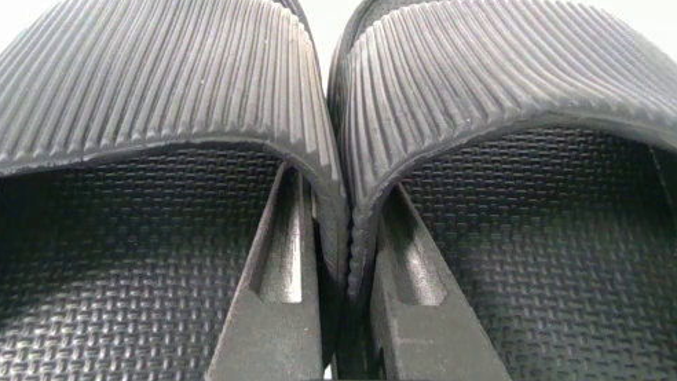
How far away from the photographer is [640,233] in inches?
4.59

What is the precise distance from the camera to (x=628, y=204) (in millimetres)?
120

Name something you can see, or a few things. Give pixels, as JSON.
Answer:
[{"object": "black slippers", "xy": [180, 109]}]

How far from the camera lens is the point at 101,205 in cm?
10.4

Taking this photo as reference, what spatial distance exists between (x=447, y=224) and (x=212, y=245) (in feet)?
0.190

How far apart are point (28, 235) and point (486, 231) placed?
10.9 centimetres

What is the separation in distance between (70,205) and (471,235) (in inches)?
3.84

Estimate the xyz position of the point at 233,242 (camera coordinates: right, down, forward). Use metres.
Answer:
(-0.025, 0.012, 0.106)

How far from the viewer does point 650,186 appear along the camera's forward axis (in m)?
0.122

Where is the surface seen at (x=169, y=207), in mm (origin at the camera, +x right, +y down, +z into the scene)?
(-41, 4, 107)

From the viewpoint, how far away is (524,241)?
0.114 m

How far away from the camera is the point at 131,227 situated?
0.103m

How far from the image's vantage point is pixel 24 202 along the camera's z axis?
100 millimetres

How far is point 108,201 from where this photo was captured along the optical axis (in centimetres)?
10.4
